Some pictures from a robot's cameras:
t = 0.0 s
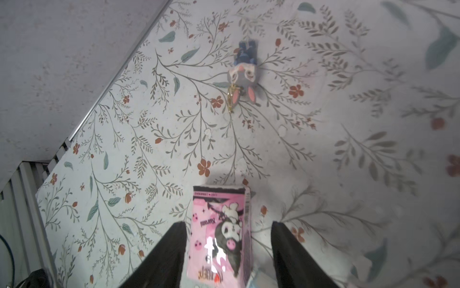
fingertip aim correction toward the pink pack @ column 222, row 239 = 6 mm to the left and 39 mm down
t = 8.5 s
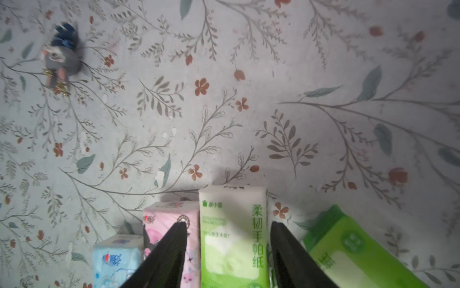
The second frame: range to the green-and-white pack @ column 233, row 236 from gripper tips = 27 mm
